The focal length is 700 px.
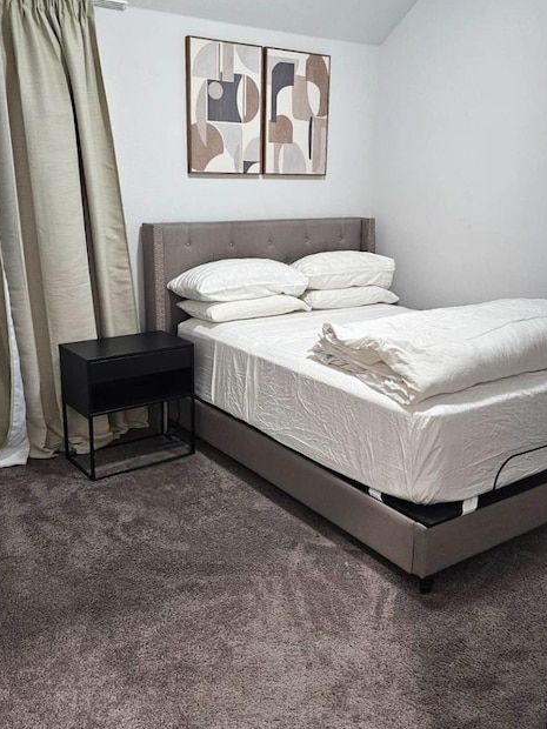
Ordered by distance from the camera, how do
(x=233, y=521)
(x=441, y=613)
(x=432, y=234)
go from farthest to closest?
1. (x=432, y=234)
2. (x=233, y=521)
3. (x=441, y=613)

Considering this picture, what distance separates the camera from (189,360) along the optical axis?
134 inches

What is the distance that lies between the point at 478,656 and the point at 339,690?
1.46 ft

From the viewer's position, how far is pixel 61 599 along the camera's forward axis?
2.37 m

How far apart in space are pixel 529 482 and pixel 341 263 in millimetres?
1849

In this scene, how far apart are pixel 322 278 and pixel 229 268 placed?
0.61 meters

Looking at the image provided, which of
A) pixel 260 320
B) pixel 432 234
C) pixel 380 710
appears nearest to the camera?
pixel 380 710

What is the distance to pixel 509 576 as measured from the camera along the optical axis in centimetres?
250

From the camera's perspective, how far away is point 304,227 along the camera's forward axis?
4190mm

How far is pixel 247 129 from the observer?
3.91 metres

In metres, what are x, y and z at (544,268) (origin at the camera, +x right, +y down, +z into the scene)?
(1.43, -0.51, 3.65)

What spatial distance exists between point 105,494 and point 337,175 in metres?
2.48

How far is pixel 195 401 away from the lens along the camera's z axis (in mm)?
3618

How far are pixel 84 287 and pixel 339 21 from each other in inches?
86.2

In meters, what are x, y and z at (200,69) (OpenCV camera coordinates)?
(-0.39, -1.59, 3.67)

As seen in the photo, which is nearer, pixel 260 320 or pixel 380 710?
pixel 380 710

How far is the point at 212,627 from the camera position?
223cm

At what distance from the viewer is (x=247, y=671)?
6.70 ft

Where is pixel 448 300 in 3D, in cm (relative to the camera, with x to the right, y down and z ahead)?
(106, -39, 419)

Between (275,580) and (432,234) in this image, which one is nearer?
(275,580)

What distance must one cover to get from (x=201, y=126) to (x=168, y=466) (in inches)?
72.3

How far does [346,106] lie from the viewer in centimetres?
432
